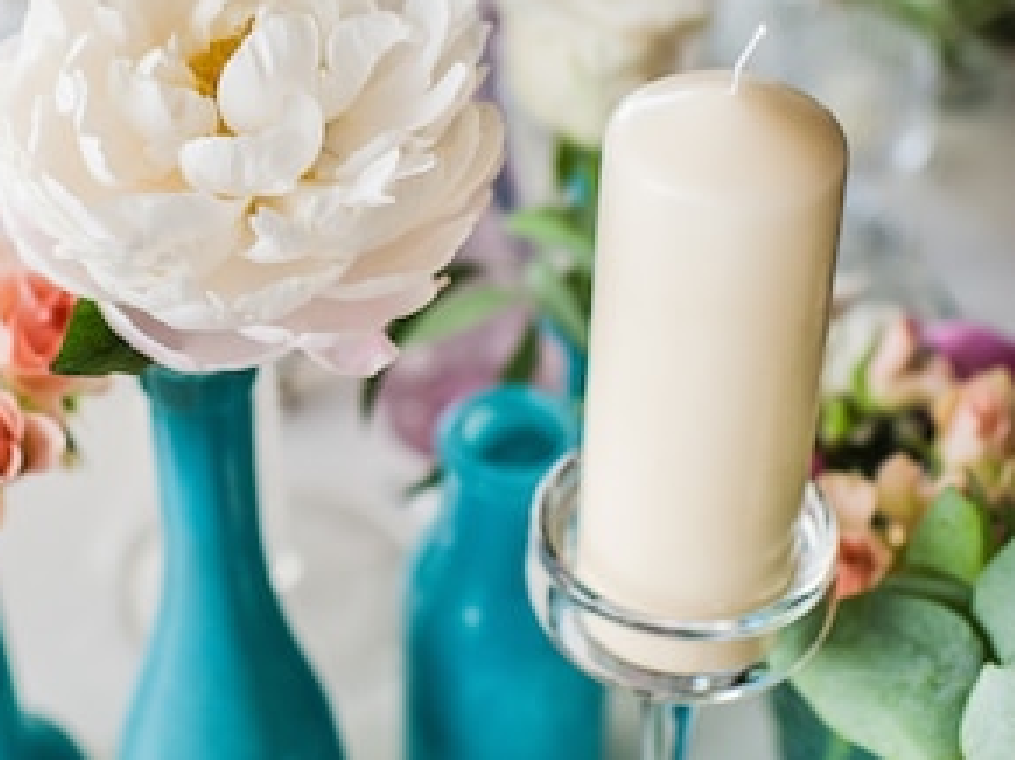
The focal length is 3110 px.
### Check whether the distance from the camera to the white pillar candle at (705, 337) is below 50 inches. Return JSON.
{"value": true}

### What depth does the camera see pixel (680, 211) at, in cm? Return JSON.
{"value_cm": 71.1}

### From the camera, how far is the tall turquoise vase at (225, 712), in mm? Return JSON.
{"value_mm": 884}

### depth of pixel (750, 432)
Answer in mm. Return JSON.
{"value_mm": 744}

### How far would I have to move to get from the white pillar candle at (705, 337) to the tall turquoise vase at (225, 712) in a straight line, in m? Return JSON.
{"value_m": 0.224}

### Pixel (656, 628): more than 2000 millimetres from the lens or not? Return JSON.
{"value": false}

